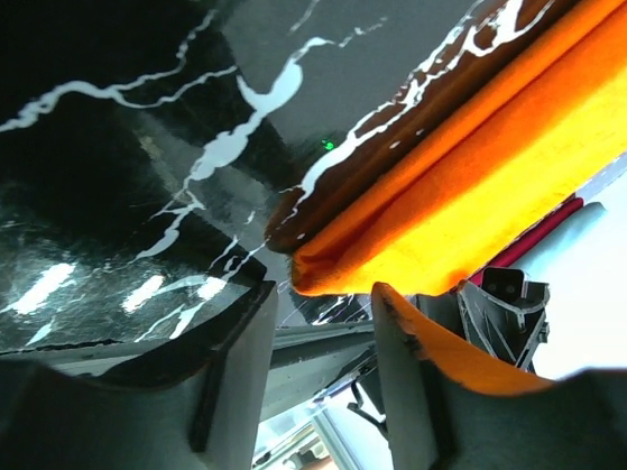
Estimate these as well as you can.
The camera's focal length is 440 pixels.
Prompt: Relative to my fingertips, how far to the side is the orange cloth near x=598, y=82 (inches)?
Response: Around 3.1 in to the right.

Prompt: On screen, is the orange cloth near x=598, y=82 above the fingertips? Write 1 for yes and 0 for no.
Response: 1.

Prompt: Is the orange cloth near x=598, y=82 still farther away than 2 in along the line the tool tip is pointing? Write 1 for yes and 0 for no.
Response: 0

